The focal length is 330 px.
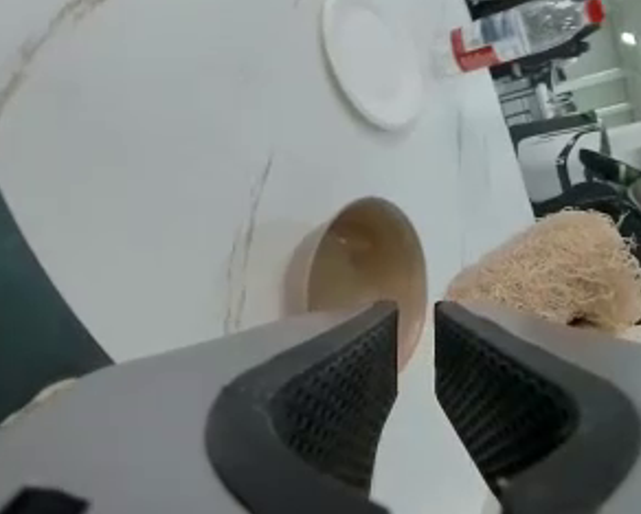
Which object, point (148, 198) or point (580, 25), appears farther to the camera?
point (580, 25)

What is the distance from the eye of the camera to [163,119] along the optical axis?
0.163 meters

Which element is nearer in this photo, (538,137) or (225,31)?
(225,31)

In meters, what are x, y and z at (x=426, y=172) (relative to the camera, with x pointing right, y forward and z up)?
(0.116, 0.345, 0.090)

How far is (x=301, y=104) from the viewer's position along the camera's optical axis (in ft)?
0.732

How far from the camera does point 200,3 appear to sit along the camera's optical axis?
16.2 cm

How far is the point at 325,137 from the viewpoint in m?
0.241

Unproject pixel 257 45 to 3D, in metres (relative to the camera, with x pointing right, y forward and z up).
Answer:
(-0.048, 0.193, 0.134)

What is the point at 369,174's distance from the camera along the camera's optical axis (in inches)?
10.91

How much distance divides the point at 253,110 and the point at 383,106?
13.8cm

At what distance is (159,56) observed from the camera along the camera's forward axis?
154mm

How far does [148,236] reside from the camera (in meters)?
0.166

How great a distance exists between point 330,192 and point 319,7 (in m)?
0.155

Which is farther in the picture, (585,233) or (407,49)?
(407,49)

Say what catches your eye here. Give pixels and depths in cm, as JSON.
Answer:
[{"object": "scrubber", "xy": [552, 271], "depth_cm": 12.5}]

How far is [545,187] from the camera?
2.331 meters

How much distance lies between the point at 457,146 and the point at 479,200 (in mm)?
98

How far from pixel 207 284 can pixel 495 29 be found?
38.1 cm
